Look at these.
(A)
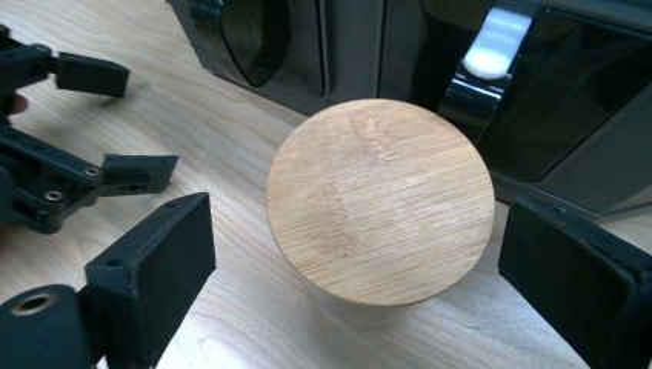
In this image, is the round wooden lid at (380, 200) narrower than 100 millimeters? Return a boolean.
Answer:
true
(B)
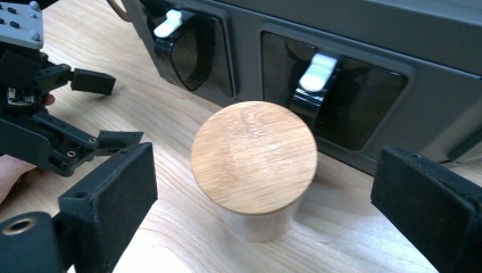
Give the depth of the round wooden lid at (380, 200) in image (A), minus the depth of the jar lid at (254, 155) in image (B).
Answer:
-33 millimeters
